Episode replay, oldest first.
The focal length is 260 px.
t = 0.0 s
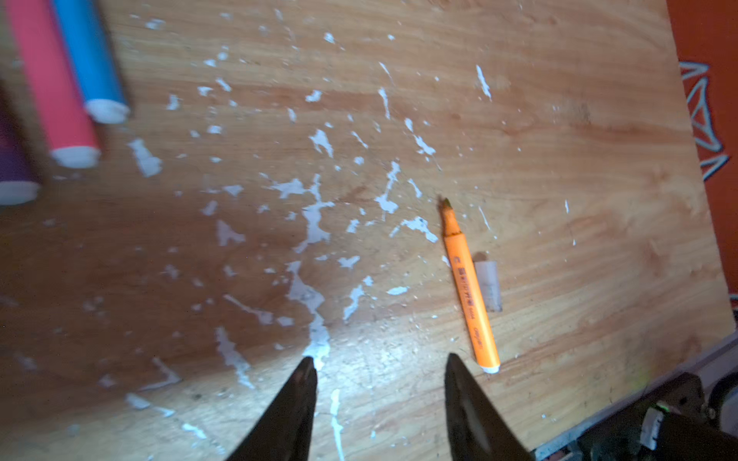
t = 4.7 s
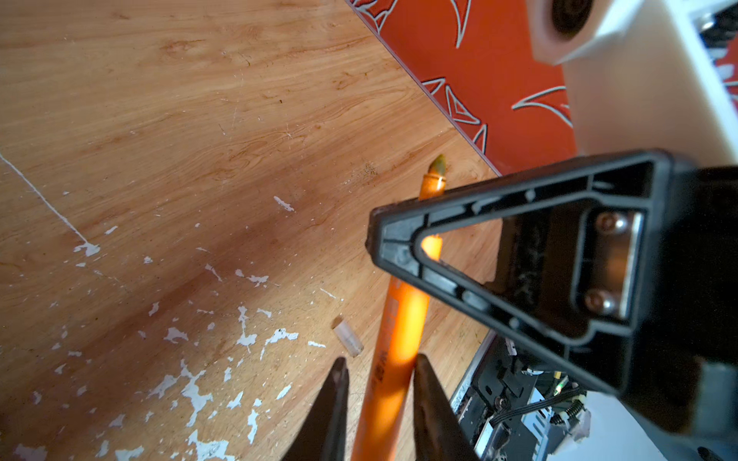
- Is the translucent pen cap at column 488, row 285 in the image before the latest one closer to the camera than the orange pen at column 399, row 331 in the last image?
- no
